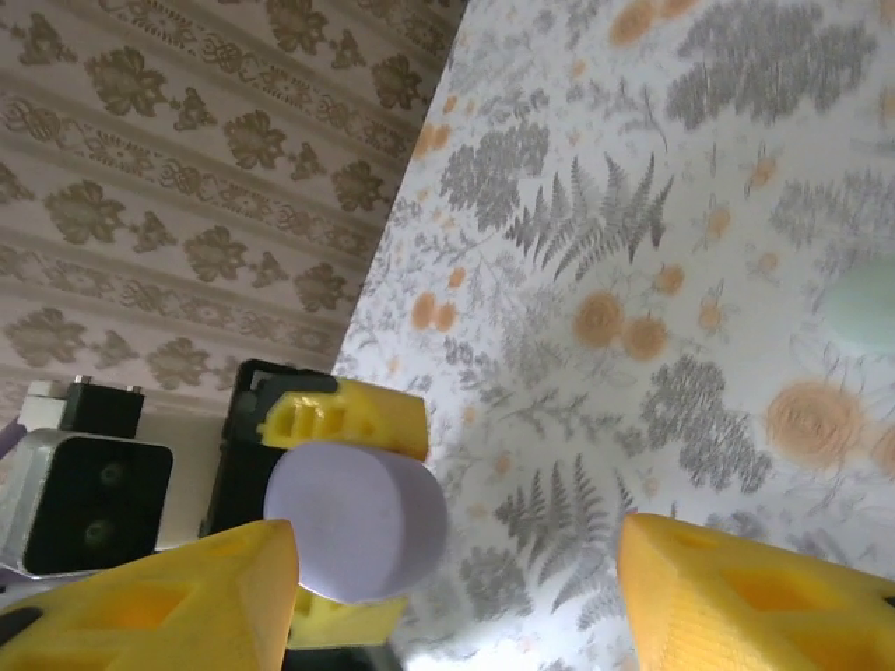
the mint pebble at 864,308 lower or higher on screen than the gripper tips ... higher
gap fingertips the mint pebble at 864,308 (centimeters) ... 22.9
